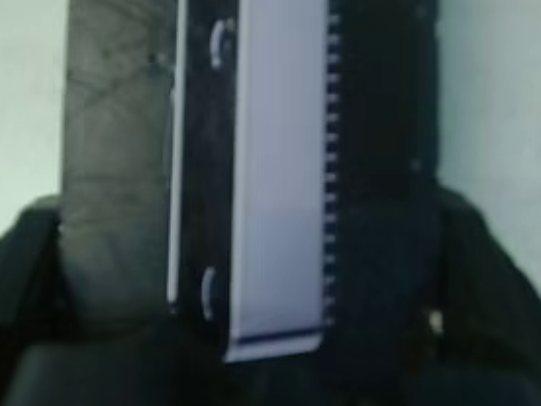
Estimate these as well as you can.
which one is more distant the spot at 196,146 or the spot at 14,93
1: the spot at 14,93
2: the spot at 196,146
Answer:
1
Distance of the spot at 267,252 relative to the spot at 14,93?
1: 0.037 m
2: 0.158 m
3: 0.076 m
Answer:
3
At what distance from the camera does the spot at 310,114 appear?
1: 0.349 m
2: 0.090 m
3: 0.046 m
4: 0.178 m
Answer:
2
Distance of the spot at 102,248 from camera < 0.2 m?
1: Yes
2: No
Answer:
1
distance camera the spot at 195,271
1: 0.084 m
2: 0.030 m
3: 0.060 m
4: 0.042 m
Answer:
1
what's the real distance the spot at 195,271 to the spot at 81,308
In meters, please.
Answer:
0.018 m.
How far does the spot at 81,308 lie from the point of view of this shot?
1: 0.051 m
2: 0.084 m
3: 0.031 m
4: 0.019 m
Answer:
2
